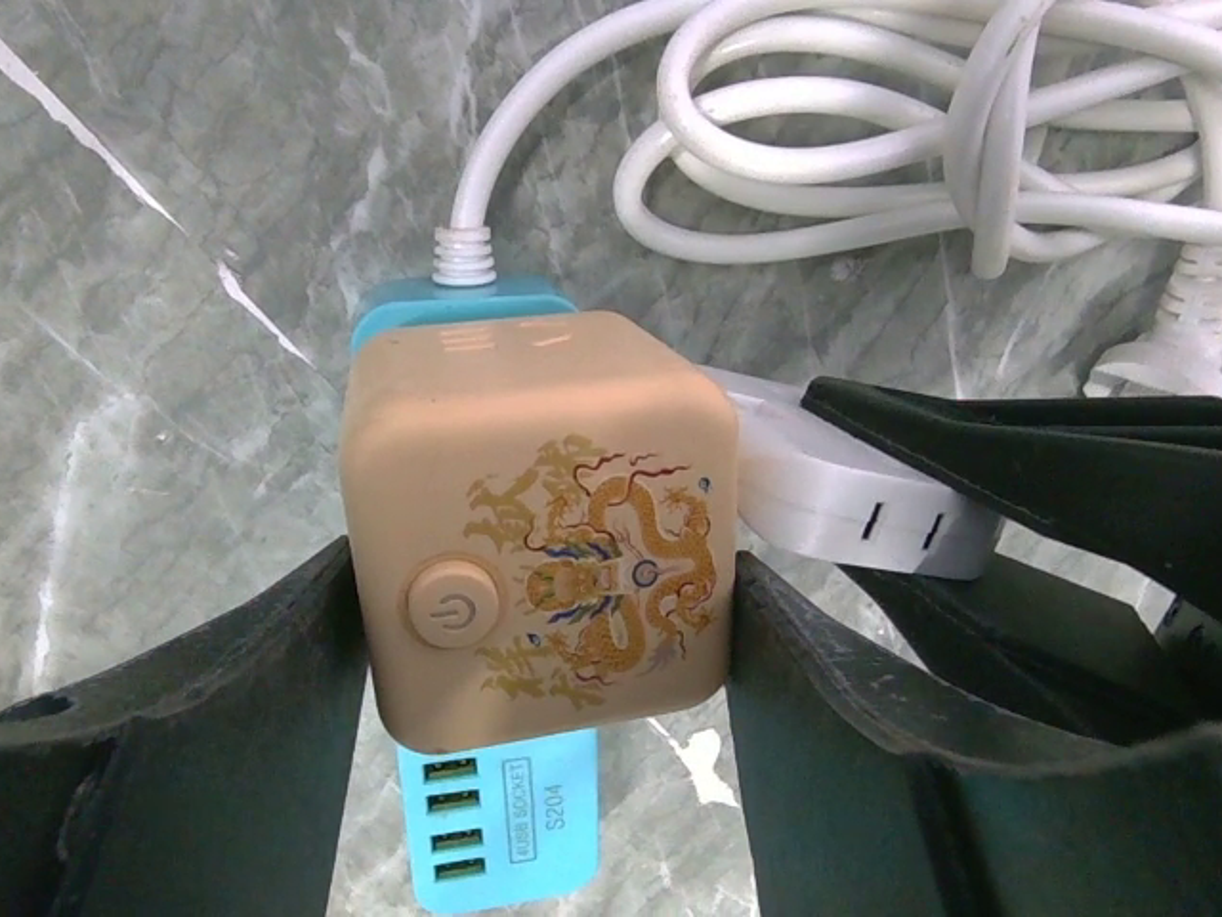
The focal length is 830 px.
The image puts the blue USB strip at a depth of 8.1 inches.
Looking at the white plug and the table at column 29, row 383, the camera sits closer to the white plug.
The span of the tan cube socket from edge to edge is 2.1 inches.
